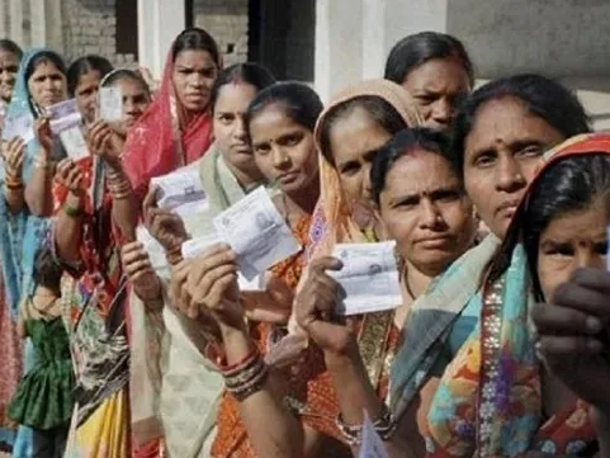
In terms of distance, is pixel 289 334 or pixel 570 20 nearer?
pixel 289 334

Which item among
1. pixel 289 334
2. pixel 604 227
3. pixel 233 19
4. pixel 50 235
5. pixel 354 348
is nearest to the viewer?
pixel 604 227

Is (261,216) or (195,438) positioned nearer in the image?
(261,216)

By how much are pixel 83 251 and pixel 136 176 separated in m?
0.33

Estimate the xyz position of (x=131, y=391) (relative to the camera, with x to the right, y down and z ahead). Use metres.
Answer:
(-0.53, 0.49, 3.53)

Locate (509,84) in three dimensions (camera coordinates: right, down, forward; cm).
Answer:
(37, -26, 210)

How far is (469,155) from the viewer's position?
2124 millimetres

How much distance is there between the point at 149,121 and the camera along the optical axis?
4268 millimetres

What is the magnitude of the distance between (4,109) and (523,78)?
11.0 feet

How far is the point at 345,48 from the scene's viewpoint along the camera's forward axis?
310 inches

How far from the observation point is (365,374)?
78.3 inches

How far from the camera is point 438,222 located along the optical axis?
89.6 inches

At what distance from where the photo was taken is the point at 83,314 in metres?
4.11

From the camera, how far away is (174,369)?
3.22 metres

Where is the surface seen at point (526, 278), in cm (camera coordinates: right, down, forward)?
(33, 7, 176)

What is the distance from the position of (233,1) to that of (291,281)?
17415mm

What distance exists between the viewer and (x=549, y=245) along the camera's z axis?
5.48 ft

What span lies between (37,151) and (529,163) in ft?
9.31

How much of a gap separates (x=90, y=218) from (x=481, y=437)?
263 cm

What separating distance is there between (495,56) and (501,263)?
10.3 meters

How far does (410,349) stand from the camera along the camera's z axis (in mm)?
2072

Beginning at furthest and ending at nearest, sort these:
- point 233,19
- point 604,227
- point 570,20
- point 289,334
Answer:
point 233,19
point 570,20
point 289,334
point 604,227

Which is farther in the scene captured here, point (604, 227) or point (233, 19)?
point (233, 19)
